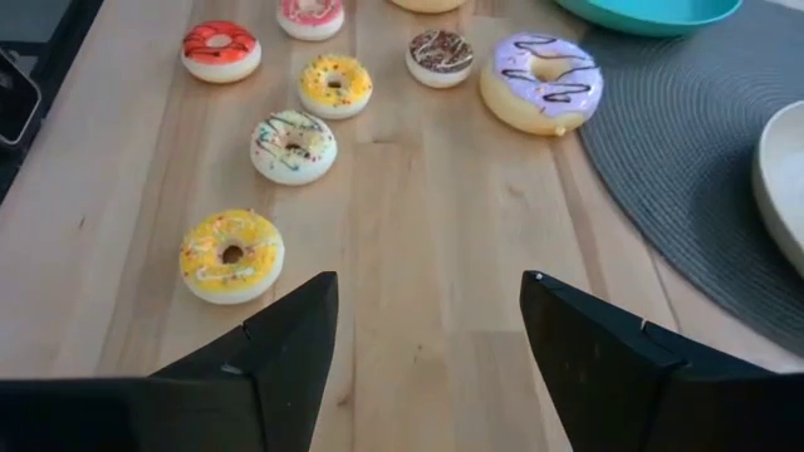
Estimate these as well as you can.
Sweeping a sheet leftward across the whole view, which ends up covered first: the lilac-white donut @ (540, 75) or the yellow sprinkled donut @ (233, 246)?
the lilac-white donut

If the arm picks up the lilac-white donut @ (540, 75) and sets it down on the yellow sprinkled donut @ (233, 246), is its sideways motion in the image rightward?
no

